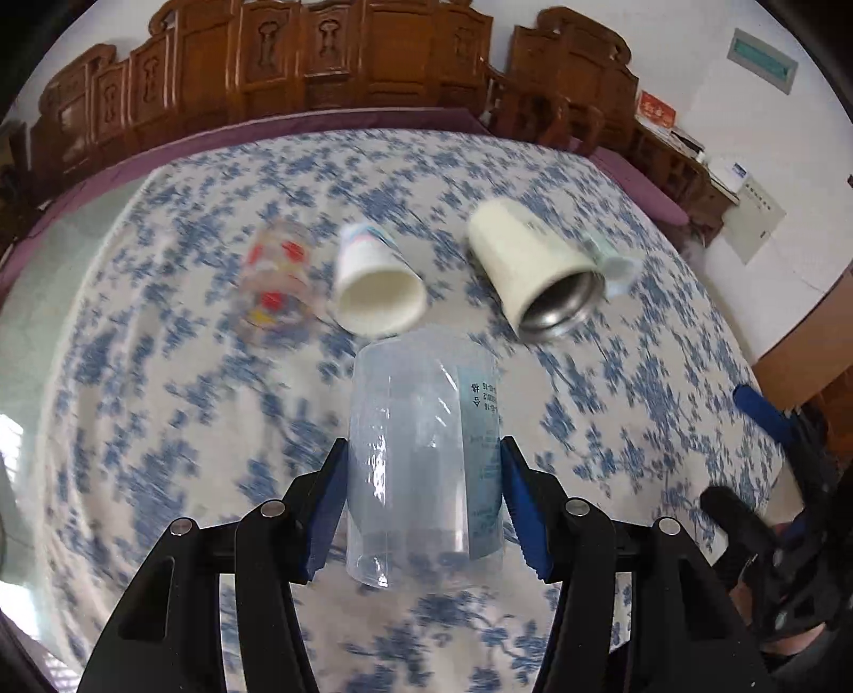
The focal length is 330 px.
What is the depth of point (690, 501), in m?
0.222
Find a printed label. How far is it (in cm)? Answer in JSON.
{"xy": [478, 393], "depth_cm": 10.1}
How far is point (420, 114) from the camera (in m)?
0.881
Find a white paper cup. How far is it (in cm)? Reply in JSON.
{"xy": [377, 297], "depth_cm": 24.2}
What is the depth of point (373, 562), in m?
0.083
